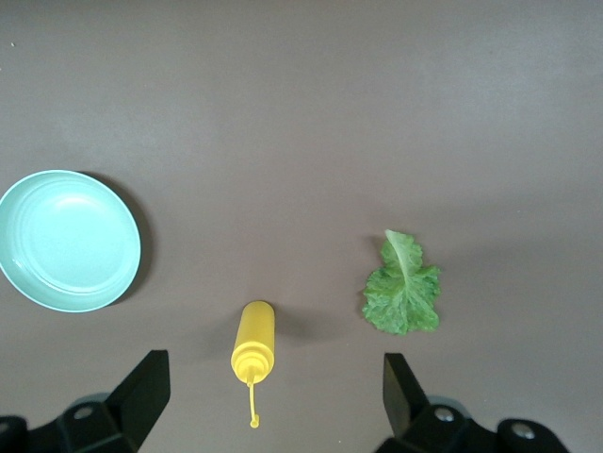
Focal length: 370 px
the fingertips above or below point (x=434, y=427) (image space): above
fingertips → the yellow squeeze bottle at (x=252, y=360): 24.8 centimetres
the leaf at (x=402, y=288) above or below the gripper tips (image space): above
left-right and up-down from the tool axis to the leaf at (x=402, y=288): right 15.3 centimetres, down 6.5 centimetres
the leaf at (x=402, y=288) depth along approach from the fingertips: 34.1 centimetres
